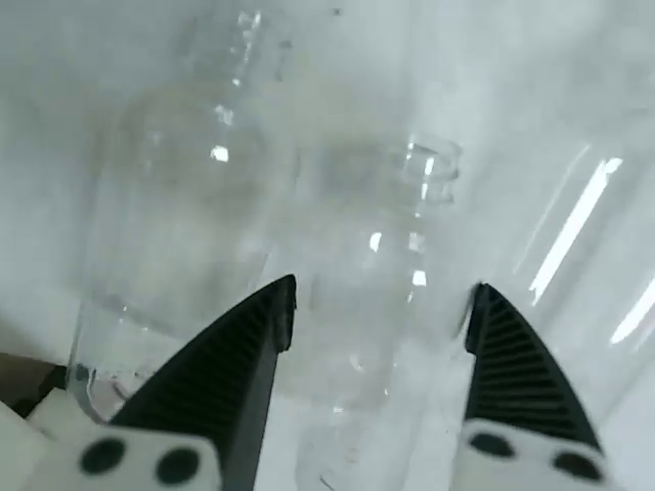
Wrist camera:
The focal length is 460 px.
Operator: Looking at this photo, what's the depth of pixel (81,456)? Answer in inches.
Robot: Close to 2.8 in.
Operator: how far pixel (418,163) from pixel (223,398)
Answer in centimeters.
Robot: roughly 8.7 cm
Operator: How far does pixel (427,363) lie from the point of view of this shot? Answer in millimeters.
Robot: Roughly 173 mm from the viewpoint.
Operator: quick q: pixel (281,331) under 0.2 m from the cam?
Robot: yes
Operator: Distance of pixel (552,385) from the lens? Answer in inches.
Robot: It's 3.7 in away.
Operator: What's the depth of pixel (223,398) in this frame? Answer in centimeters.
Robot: Pixel (223,398) sits about 9.1 cm away.
